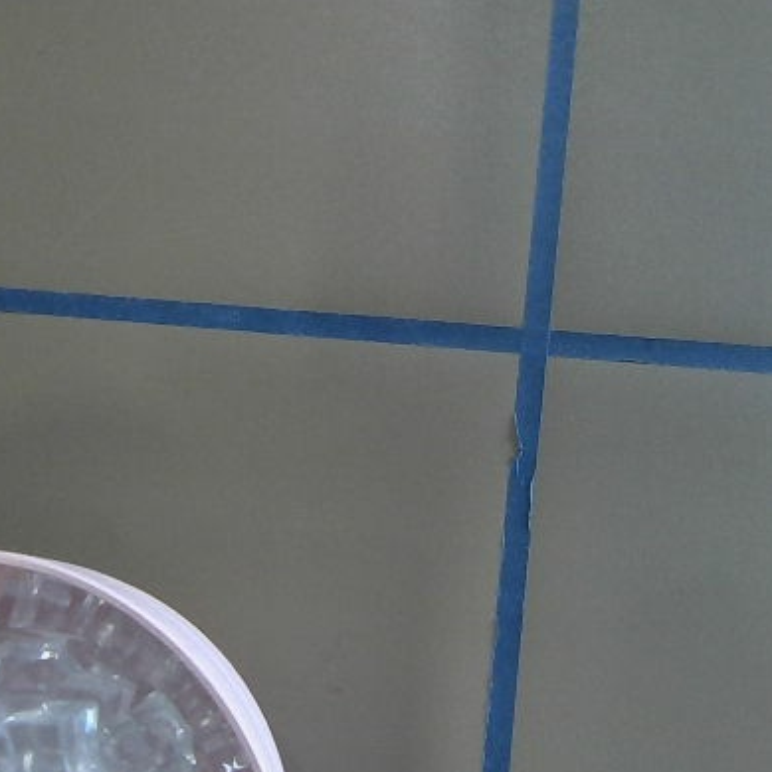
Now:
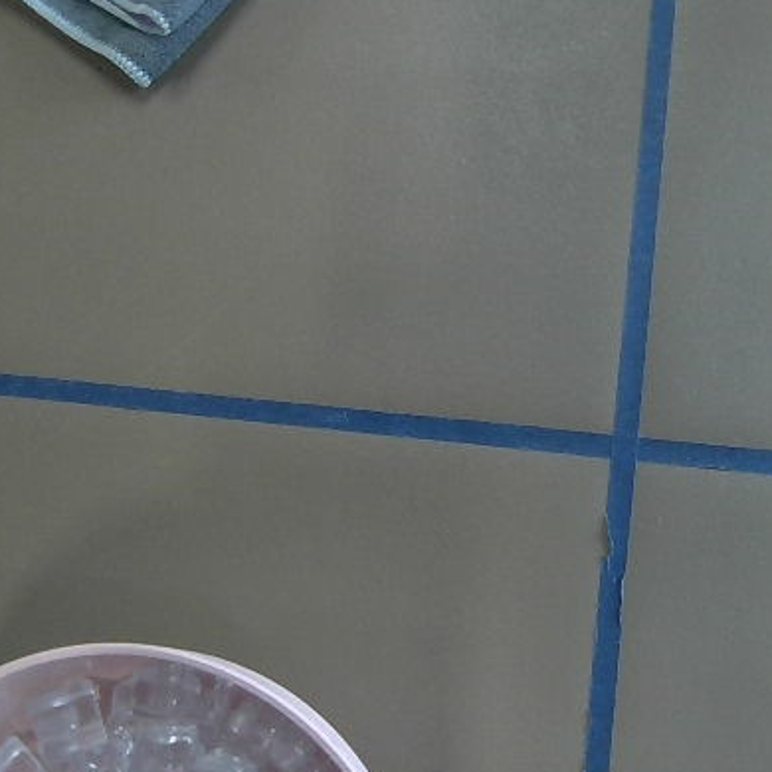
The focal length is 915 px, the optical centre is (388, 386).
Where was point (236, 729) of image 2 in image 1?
[103, 644]
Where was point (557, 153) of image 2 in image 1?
[463, 22]
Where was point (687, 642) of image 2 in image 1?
[600, 546]
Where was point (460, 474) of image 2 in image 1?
[359, 373]
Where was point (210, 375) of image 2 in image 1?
[92, 273]
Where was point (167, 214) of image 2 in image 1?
[42, 99]
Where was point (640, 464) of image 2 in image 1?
[551, 359]
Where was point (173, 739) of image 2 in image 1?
[44, 656]
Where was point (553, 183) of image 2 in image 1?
[459, 55]
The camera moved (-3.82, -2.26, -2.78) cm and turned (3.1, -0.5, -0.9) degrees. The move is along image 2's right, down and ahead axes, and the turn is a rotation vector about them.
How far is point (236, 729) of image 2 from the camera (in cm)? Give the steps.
In image 1: (103, 644)
Lens distortion: small
Corrected for the turn = (103, 644) rotated by (-3.1, 0.5, 0.9) degrees = (103, 693)
Parallax in x = 103 - 236 = -133 px
Pixels from centre = 103 - 388 = -285 px
Depth = (focal length * move right - pixels from centre * move ahead) / parallax = (915 * (-3.82) - (-285) * (-2.78)) / (-133) = (-3495.3 - 792.3) / (-133) = -4287.6 / (-133) = 32.2 cm
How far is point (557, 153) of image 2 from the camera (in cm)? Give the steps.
In image 1: (463, 22)
Lens distortion: small
Corrected for the turn = (463, 22) rotated by (-3.1, 0.5, 0.9) degrees = (475, 79)
Parallax in x = 475 - 557 = -82 px
Pixels from centre = 475 - 388 = 87 px
Depth = (focal length * move right - pixels from centre * move ahead) / parallax = (915 * (-3.82) - 87 * (-2.78)) / (-82) = (-3495.3 - (-241.86)) / (-82) = -3253.44 / (-82) = 39.7 cm
